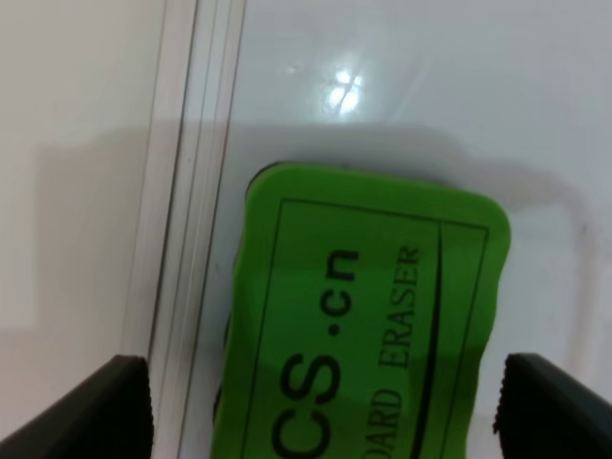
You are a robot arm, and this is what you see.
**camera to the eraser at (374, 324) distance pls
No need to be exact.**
I'd estimate 120 mm.

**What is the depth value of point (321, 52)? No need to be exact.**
It's 134 mm away.

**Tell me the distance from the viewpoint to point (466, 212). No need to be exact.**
Its depth is about 118 mm.

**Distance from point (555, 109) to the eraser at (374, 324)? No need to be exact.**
Just about 71 mm.

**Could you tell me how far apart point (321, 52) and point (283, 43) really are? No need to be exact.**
roughly 9 mm

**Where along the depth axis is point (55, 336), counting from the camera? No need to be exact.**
I'd estimate 142 mm.

